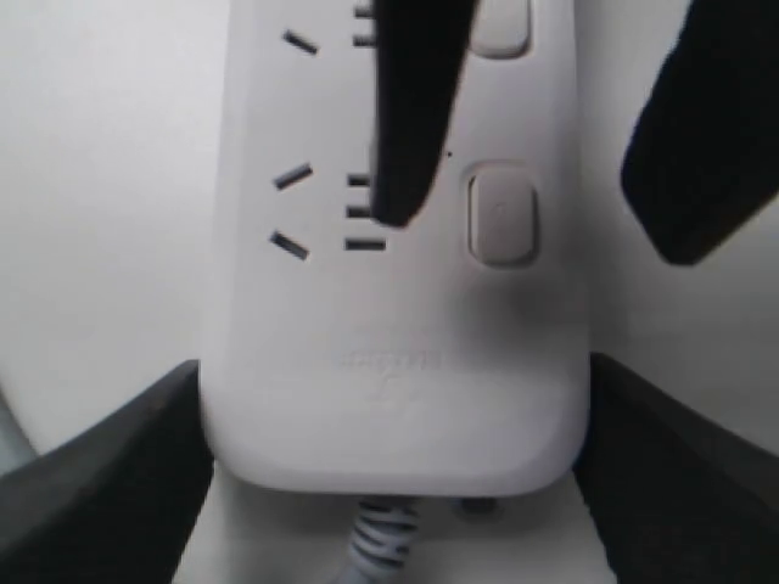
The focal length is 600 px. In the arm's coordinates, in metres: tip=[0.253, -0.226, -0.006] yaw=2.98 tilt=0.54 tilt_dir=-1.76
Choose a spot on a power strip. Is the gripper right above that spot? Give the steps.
Power strip: pixel (390, 353)
Where the gripper would land: (395, 424)
Offset right in the image ≈ -0.001 m
Offset up in the image ≈ 0.013 m
Image right, in the arm's axes = (cos(yaw), sin(yaw)) = (cos(2.98), sin(2.98)) = (-0.987, 0.161)
Image up, in the arm's axes = (-sin(yaw), cos(yaw)) = (-0.161, -0.987)
Move = offset right × image right + offset up × image up = -0.001 × (-0.987, 0.161) + 0.013 × (-0.161, -0.987) = (-0.001, -0.013) m
Target = tip + move = (0.253, -0.226) + (-0.001, -0.013) = (0.252, -0.239) m
Length of the move = √((-0.001)² + (-0.013)²) = 0.013 m
Lined up (within 0.02 m)? 0.013 < 0.02, so yes
